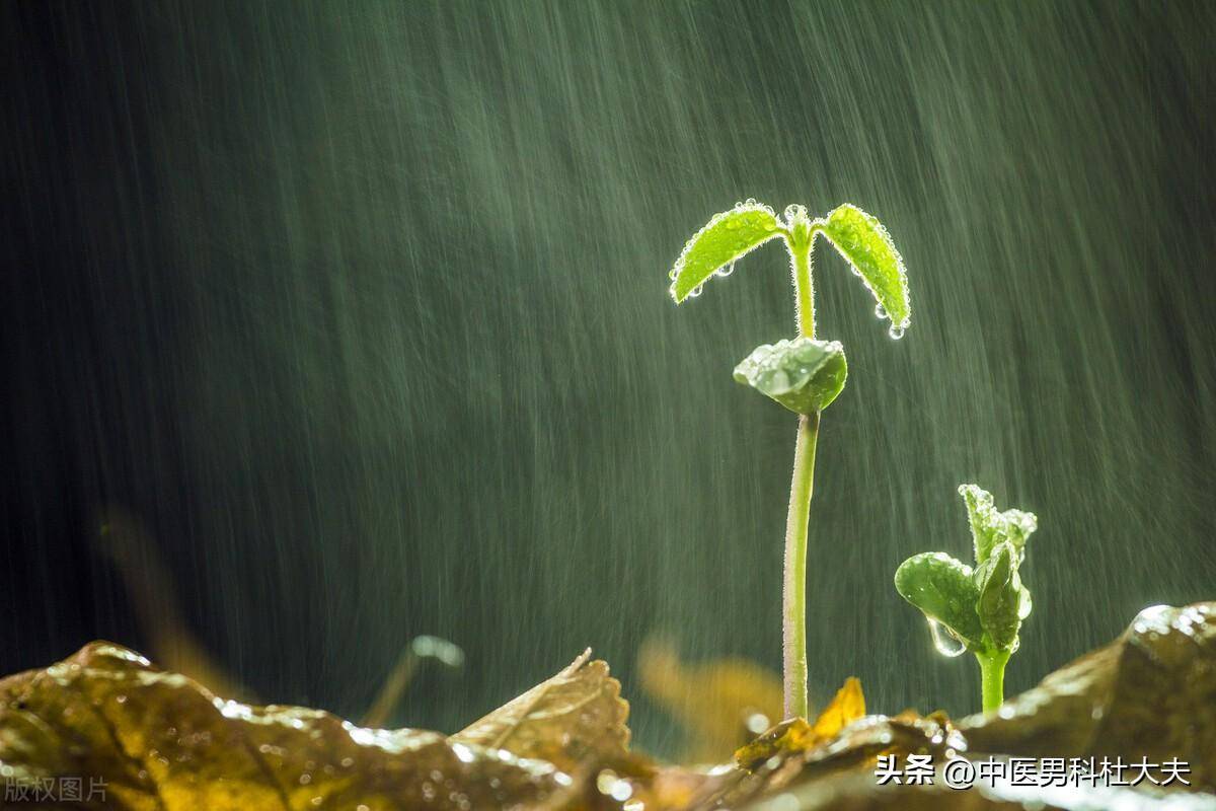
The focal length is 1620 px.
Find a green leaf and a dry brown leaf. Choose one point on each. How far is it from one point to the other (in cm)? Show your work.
Green leaf: pixel (871, 261), depth ≈ 28.5 cm
Dry brown leaf: pixel (559, 719), depth ≈ 26.2 cm
Difference in the image plane ≈ 9.4 cm
Depth difference = 28.5 - 26.2 = 2.3 cm
Distance = √(difference in the image plane² + depth difference²) = √(9.4² + 2.3²) = 9.7 cm
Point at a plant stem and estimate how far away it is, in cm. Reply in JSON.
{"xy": [801, 514], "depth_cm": 27.9}
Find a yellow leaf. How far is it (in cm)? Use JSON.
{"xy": [805, 731], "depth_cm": 23.5}
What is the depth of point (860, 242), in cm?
28.7
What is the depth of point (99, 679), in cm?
22.9
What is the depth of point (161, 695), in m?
0.227
